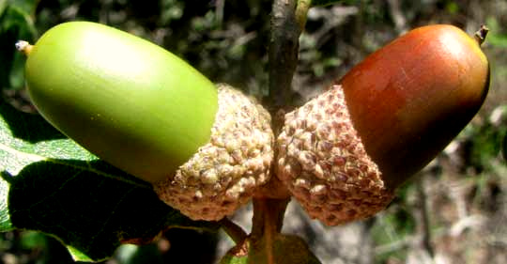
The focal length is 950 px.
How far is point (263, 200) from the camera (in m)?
0.093
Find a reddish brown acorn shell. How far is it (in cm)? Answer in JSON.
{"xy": [416, 96], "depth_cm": 8.2}
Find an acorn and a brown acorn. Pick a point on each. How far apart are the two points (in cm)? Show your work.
Acorn: at (151, 116), depth ≈ 8.2 cm
Brown acorn: at (382, 122), depth ≈ 8.4 cm
Difference across the image ≈ 2.0 cm
Depth difference = 8.4 - 8.2 = 0.2 cm
Distance = √(difference across the image² + depth difference²) = √(2.0² + 0.2²) = 2.0 cm
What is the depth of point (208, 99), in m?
0.087
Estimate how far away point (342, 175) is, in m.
0.086
